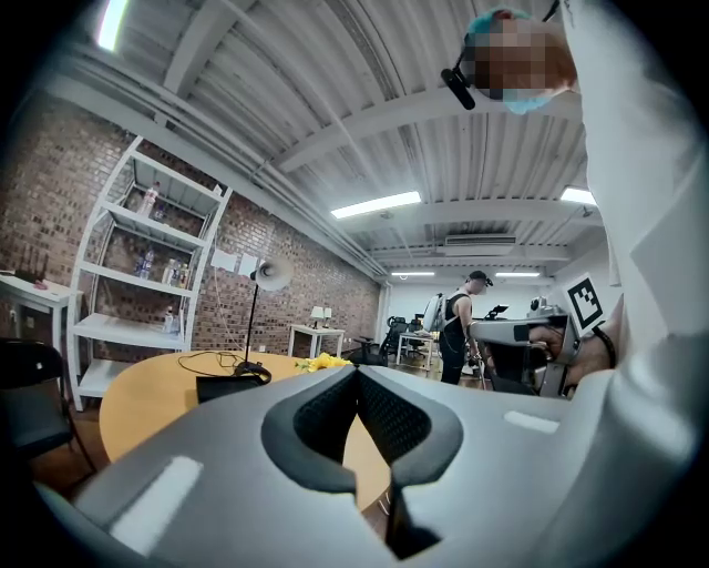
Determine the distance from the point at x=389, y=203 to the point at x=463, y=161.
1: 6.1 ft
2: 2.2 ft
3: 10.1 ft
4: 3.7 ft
4

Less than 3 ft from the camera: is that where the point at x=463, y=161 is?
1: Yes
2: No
2

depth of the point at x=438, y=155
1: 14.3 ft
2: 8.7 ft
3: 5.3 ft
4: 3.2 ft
3

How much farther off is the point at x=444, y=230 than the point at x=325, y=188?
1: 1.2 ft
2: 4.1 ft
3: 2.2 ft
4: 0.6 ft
3

